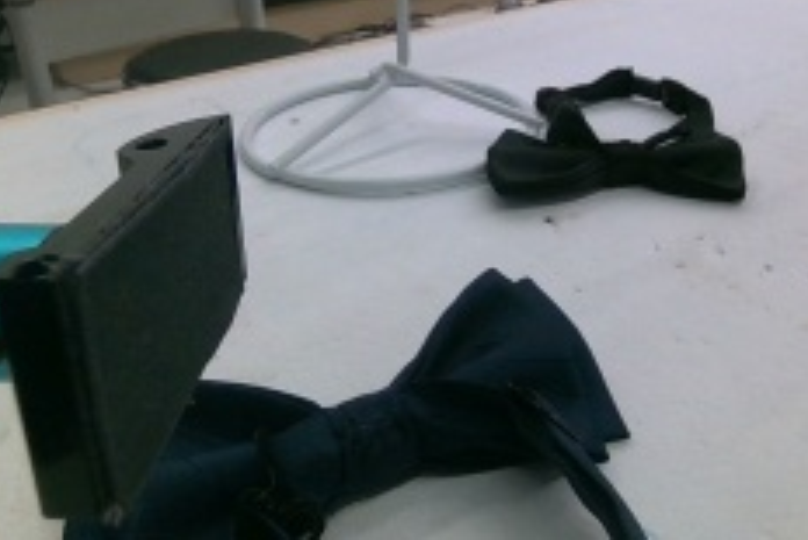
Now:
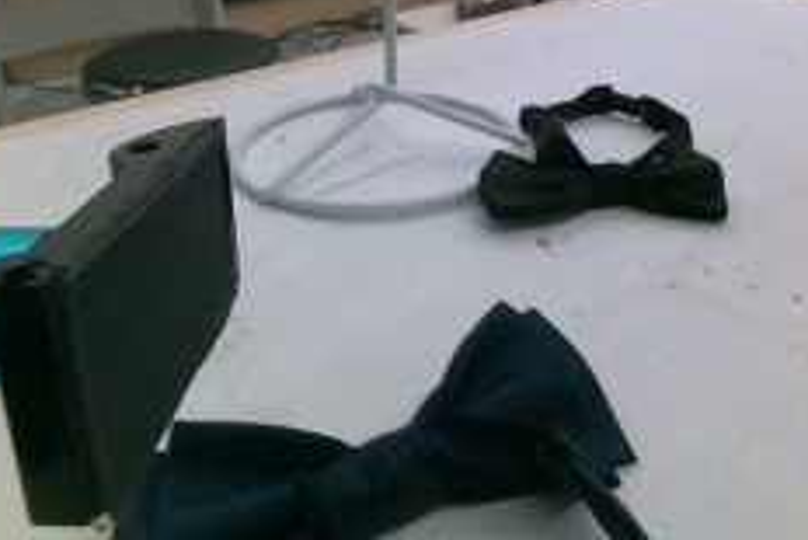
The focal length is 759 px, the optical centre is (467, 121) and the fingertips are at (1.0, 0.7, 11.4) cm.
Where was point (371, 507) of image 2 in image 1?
[339, 469]
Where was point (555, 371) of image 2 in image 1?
[546, 340]
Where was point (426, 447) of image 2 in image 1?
[400, 411]
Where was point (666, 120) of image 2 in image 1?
[687, 102]
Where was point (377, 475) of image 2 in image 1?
[347, 437]
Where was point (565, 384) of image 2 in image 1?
[556, 355]
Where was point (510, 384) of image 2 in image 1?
[496, 352]
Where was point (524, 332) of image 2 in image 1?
[514, 301]
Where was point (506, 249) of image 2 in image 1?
[511, 225]
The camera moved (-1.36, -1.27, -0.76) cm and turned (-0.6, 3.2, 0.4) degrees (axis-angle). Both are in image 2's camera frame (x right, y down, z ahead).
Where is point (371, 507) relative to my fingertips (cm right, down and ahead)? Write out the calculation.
Same point in image 1: (339, 469)
Lens distortion: small
With the camera's turn undone = (339, 469) rotated by (0.6, -3.2, -0.4) degrees = (298, 464)
Disparity in x = 298 - 371 = -73 px
Pixels from centre = 298 - 467 = -169 px
Depth = (focal length * move right - pixels from centre * move ahead) / disparity = (759 * (-1.36) - (-169) * (-0.76)) / (-73) = (-1032.24 - 128.44) / (-73) = -1160.68 / (-73) = 15.9 cm
Right of the camera = (x - centre x) * depth / focal length = (371 - 467) * 15.9 / 759 = -2.0 cm
Down from the camera = (y - centre y) * depth / focal length = (507 - 121) * 15.9 / 759 = 8.1 cm
Offset = (right, down, depth) - fingertips = (-2.0, 8.1, 15.9) - (1.0, 0.7, 11.4) = (-3.0, 7.4, 4.5) cm
If I closed now, would that point be between the fingertips? no
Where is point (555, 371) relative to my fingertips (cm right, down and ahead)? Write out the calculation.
Same point in image 1: (546, 340)
Lens distortion: small
With the camera's turn undone = (546, 340) rotated by (0.6, -3.2, -0.4) degrees = (505, 330)
Disparity in x = 505 - 555 = -50 px
Pixels from centre = 505 - 467 = 38 px
Depth = (focal length * move right - pixels from centre * move ahead) / disparity = (759 * (-1.36) - 38 * (-0.76)) / (-50) = (-1032.24 - (-28.88)) / (-50) = -1003.36 / (-50) = 20.1 cm
Right of the camera = (x - centre x) * depth / focal length = (555 - 467) * 20.1 / 759 = 2.3 cm
Down from the camera = (y - centre y) * depth / focal length = (371 - 121) * 20.1 / 759 = 6.6 cm
Offset = (right, down, depth) - fingertips = (2.3, 6.6, 20.1) - (1.0, 0.7, 11.4) = (1.3, 5.9, 8.7) cm
If I closed now, would that point be between the fingertips? no
